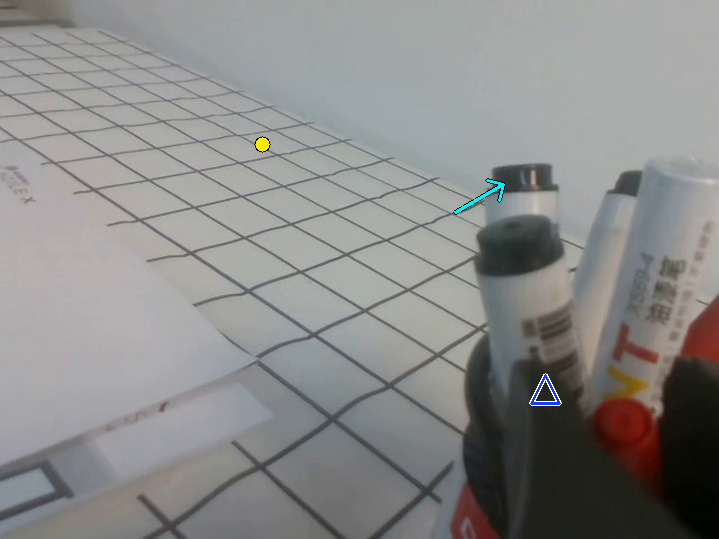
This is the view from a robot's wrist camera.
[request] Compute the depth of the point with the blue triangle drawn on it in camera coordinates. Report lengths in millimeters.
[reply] 102 mm
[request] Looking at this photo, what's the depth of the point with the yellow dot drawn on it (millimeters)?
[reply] 545 mm
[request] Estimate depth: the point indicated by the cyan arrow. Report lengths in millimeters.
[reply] 145 mm
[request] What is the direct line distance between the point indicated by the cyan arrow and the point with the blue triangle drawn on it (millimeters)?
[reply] 56 mm
